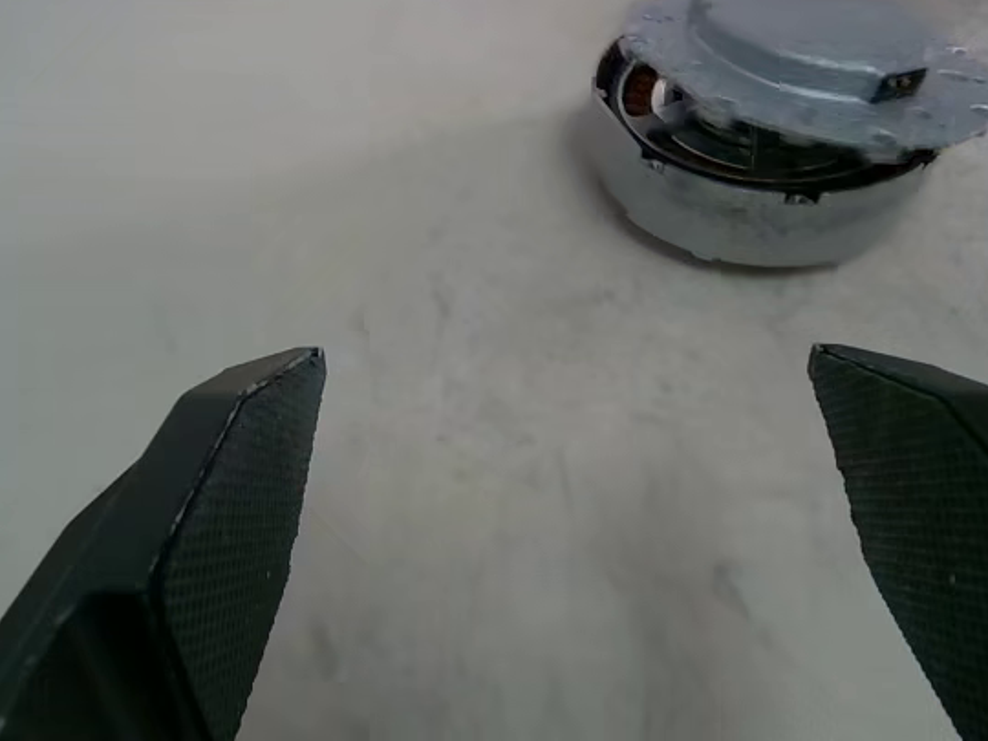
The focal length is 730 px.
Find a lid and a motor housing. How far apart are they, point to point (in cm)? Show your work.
Lid: pixel (815, 53), depth ≈ 16.3 cm
Motor housing: pixel (734, 213), depth ≈ 17.1 cm
Offset in the image plane ≈ 3.9 cm
Depth offset = 17.1 - 16.3 = 0.8 cm
Distance = √(offset in the image plane² + depth offset²) = √(3.9² + 0.8²) = 4.0 cm
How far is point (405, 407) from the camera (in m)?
0.166
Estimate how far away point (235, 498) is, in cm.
6.9
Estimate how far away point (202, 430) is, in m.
0.070
